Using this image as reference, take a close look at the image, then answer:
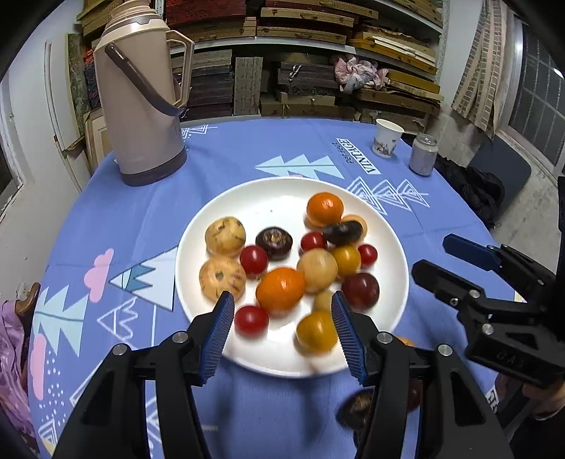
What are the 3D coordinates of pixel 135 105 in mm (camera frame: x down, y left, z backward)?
(-223, 244, -244)

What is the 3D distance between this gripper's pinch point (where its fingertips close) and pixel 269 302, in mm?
57

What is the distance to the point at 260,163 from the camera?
0.403 m

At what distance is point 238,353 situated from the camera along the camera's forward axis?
0.526 feet

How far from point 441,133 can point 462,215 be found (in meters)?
1.468

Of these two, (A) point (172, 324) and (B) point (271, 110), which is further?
(B) point (271, 110)

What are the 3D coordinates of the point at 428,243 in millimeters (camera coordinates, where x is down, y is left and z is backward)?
(4, -231, -292)

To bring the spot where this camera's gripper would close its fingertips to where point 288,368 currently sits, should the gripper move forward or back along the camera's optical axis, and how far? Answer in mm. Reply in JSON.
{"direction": "forward", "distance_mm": 23}

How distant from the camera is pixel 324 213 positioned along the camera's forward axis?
0.258 meters

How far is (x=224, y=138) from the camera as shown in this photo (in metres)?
0.471

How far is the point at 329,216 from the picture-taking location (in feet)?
0.850

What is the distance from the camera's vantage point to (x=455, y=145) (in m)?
1.139

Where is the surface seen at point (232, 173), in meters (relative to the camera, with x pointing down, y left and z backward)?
(-0.123, 0.094, -0.377)

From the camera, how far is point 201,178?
36.5cm

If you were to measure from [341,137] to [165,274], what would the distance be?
519 millimetres

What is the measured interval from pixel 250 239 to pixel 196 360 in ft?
0.684

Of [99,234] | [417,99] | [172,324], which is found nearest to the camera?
[172,324]

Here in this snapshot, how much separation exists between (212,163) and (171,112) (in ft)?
0.447

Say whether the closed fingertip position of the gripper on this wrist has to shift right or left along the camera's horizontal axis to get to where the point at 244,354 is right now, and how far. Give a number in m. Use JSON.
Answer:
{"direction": "left", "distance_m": 0.032}

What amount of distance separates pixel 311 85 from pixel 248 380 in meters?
1.429

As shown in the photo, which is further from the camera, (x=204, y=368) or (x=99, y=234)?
(x=99, y=234)

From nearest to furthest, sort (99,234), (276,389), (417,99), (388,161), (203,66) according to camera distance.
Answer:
(276,389) → (99,234) → (388,161) → (203,66) → (417,99)

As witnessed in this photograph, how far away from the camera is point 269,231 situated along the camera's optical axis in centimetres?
24.7

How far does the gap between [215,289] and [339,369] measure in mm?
131

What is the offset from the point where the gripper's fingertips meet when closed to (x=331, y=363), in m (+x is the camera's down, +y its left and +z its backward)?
(0.067, -0.040, -0.026)

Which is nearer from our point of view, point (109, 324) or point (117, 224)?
point (109, 324)

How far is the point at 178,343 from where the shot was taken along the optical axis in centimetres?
7.0
